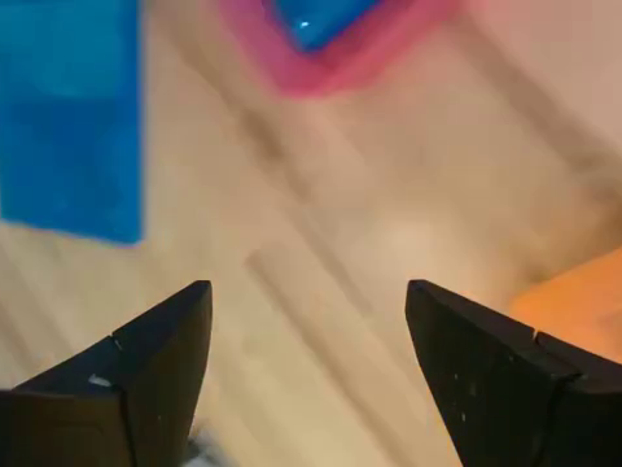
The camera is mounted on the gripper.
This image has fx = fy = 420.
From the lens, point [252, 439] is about 28.9 cm away.
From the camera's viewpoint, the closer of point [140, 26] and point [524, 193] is point [524, 193].
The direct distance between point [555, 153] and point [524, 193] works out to 2.1 cm.
